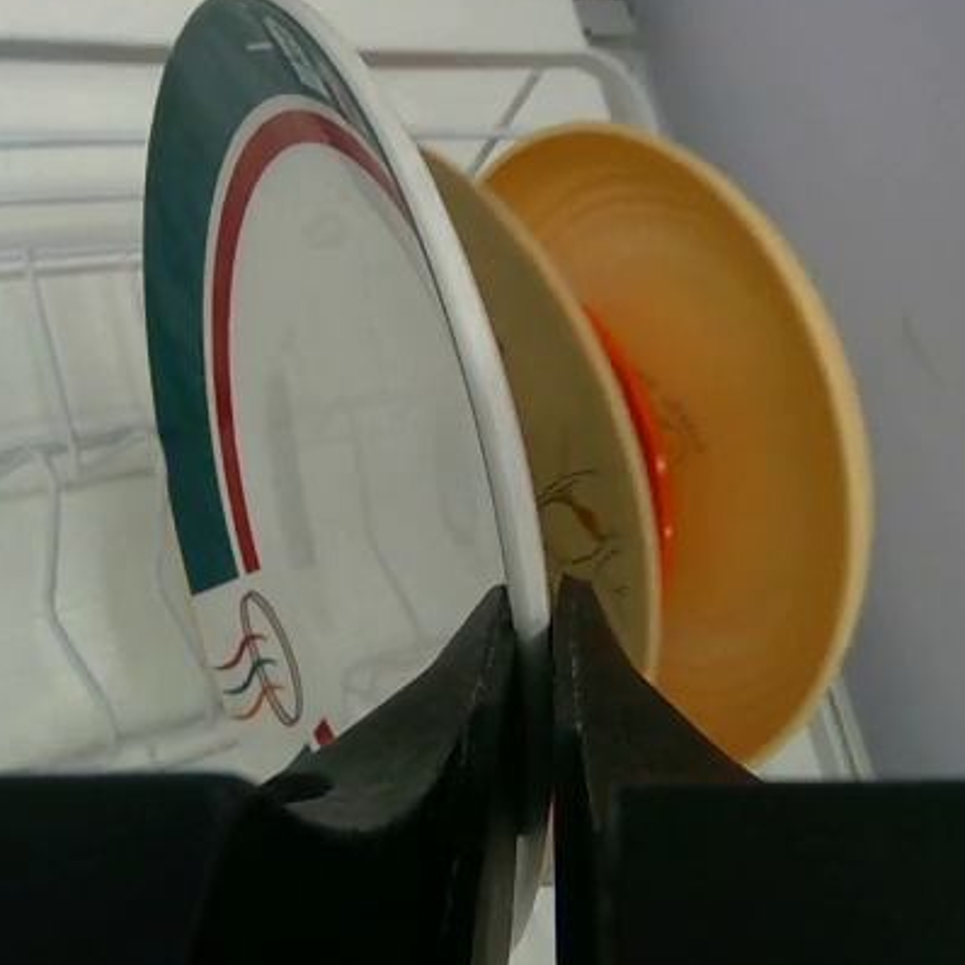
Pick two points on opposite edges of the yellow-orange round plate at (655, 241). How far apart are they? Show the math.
Actual size ≈ 15.8 cm
Opposite edges: (615, 126), (814, 701)
Apparent size = √((814 - 615)² + (701 - 126)²) = 608 px
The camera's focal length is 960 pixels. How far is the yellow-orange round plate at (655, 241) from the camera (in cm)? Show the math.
Depth = focal length × actual size / apparent size = 960 × 15.8 / 608 = 24.9 cm
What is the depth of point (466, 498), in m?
0.174
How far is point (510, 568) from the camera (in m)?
0.123
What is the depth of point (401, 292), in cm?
17.3
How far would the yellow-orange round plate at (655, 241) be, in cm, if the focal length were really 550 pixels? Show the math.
Depth = focal length × actual size / apparent size = 550 × 15.8 / 608 = 14.3 cm
